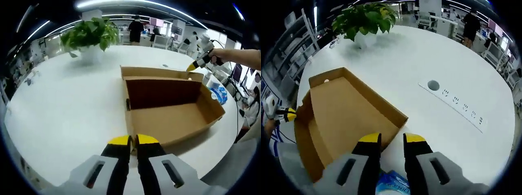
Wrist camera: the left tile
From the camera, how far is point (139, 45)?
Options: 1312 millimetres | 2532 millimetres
2532 millimetres
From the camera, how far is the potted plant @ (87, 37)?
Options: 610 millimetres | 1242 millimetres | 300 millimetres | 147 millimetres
300 millimetres
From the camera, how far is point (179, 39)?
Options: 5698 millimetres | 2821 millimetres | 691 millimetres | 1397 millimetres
2821 millimetres
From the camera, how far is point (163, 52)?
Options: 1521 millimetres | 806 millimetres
806 millimetres
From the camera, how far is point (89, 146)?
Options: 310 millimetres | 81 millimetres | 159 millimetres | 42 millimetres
159 millimetres
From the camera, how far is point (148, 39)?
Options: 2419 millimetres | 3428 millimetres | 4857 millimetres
2419 millimetres
